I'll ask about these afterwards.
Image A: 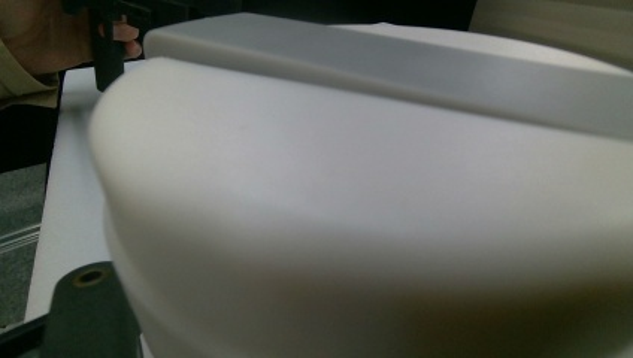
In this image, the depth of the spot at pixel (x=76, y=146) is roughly 265 mm.
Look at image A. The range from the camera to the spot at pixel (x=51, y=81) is 279 mm.
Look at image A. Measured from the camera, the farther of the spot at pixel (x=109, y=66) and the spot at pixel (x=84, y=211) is the spot at pixel (x=109, y=66).
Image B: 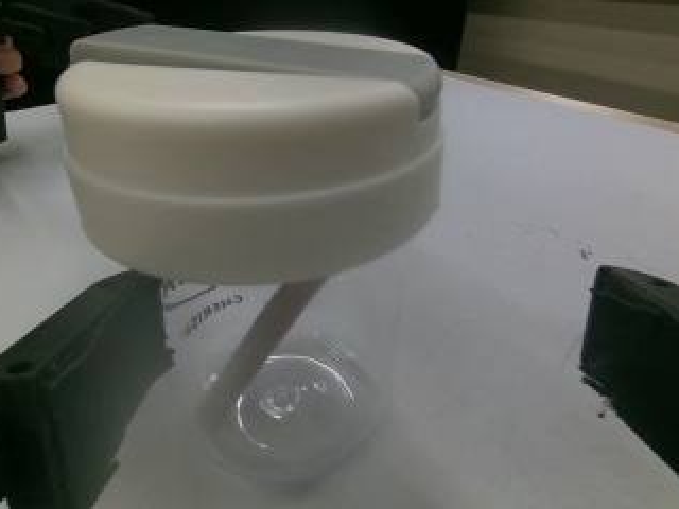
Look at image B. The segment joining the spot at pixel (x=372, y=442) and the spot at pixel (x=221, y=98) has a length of 124 mm.
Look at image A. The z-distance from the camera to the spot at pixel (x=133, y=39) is 278 mm.
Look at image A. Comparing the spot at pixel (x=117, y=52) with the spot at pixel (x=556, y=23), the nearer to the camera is the spot at pixel (x=117, y=52).
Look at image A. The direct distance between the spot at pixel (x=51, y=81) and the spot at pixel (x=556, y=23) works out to 1513 mm.
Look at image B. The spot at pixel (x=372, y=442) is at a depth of 154 mm.
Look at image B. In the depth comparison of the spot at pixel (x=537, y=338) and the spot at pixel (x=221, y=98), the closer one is the spot at pixel (x=221, y=98).
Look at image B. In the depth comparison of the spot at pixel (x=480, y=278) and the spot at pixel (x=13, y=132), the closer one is the spot at pixel (x=480, y=278).
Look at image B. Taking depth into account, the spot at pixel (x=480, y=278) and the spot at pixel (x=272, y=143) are 179 mm apart.
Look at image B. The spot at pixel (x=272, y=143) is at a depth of 69 mm.
